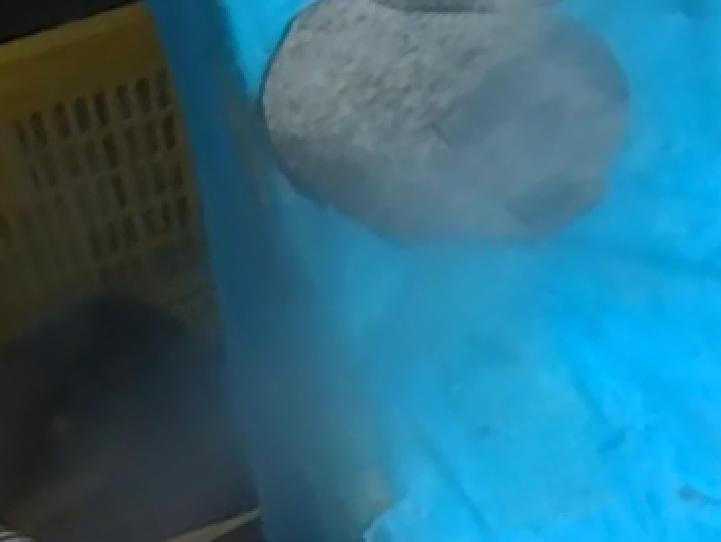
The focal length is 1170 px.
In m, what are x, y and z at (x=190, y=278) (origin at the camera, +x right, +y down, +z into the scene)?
(-0.201, 0.008, 1.368)

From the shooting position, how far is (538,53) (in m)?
0.522

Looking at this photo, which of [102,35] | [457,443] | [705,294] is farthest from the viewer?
[102,35]

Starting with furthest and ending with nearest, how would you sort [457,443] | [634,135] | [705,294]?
1. [634,135]
2. [705,294]
3. [457,443]

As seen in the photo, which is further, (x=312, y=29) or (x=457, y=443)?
(x=312, y=29)

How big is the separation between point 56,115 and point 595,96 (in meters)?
0.736

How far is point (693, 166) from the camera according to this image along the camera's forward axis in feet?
1.614

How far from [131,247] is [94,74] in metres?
0.278

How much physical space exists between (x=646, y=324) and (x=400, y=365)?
0.094 m

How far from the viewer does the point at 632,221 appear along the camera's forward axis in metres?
0.472

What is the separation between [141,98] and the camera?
1162 millimetres

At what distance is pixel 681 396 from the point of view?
0.426 meters

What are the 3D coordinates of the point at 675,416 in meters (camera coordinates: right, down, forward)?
(0.111, 0.052, 0.422)

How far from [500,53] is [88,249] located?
0.867 metres

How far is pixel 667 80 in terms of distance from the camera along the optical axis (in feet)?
1.701

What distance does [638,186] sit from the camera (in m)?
0.482

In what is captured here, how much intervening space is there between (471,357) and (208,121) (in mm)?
176

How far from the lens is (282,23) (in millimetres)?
532

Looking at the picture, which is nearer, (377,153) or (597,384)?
(597,384)

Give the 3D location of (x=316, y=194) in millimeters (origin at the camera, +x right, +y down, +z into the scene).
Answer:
(-18, -31, 473)

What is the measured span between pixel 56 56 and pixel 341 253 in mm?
701

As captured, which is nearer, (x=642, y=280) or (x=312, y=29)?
(x=642, y=280)

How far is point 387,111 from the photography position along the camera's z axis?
19.77 inches
